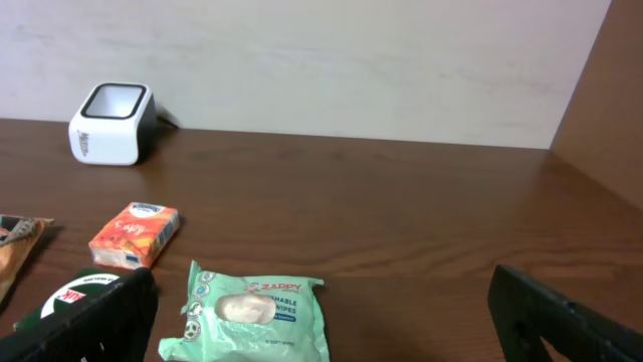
Could you tell me how far to the left or right the pale green wipes pack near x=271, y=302 is from the fingers?
Options: 3.6cm to the right | 3.6cm to the left
3.6cm to the left
need the TCP aimed at the pale green wipes pack, camera frame up or down?
Options: down | up
down
Please report the distance between the lens and the pale green wipes pack.
Options: 5.1cm | 53.3cm | 24.4cm | 11.2cm
24.4cm
